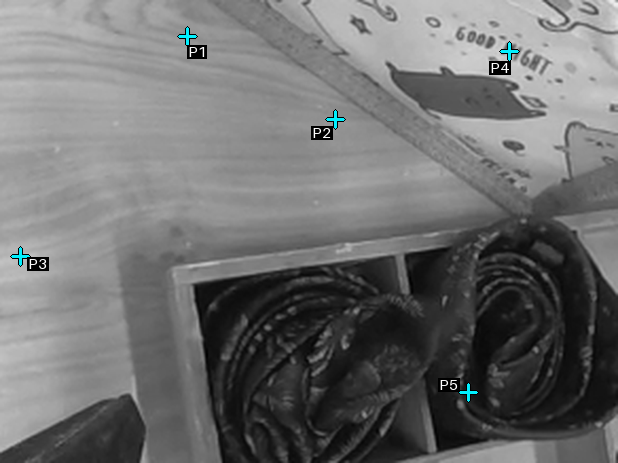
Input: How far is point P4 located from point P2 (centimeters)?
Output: Approximately 10.9 centimeters.
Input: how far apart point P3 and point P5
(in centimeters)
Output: Approximately 18.3 centimeters.
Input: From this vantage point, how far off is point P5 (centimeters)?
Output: Approximately 31.5 centimeters.
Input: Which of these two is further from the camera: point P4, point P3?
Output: Point P3.
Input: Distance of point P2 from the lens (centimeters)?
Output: Approximately 37.5 centimeters.
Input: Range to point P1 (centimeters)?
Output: Approximately 36.3 centimeters.
